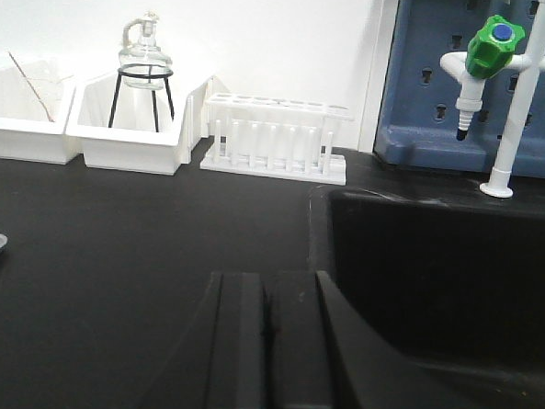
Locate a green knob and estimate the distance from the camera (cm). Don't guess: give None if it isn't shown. (491, 46), 41.4 cm
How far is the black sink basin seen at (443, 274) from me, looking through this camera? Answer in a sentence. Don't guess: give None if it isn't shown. The estimated depth of the black sink basin seen at (443, 274) from the camera is 67.3 cm.
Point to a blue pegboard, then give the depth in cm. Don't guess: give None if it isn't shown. (433, 82), 75.2 cm
